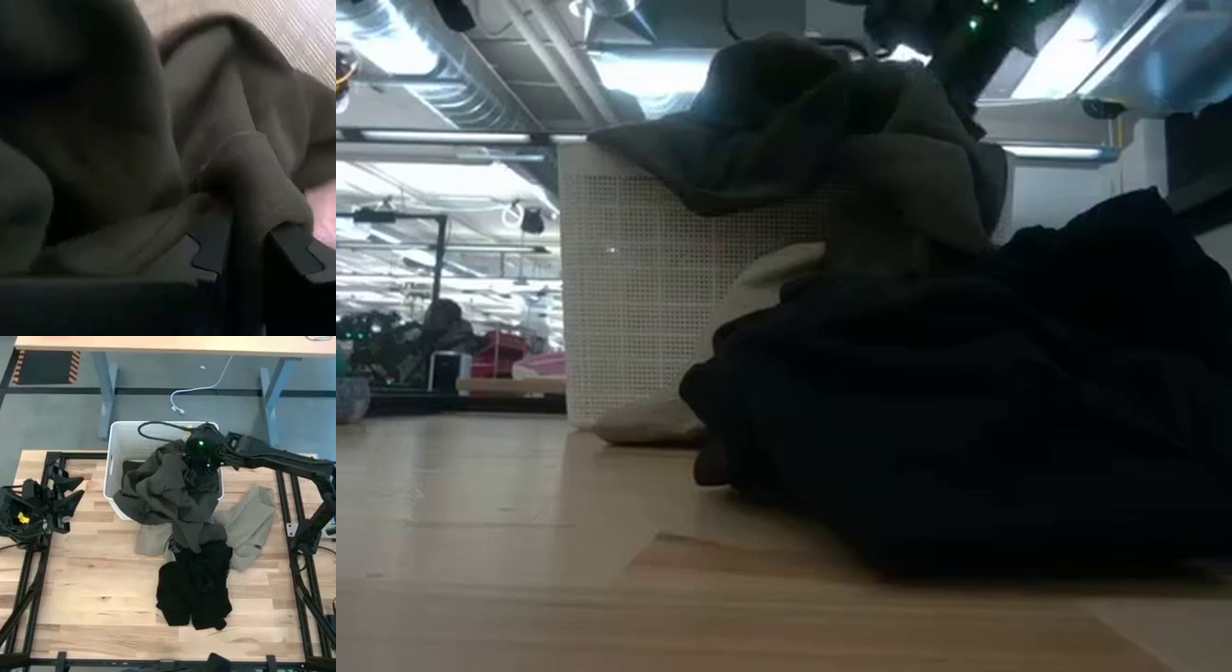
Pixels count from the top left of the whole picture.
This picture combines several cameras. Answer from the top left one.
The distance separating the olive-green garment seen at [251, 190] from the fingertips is 20 mm.
